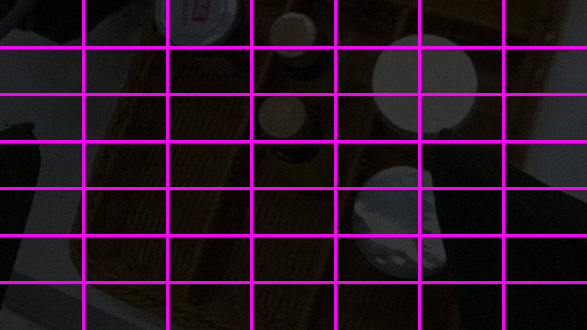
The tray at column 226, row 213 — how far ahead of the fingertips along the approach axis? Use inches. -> 6.0
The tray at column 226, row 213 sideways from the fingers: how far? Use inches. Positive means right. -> -0.8
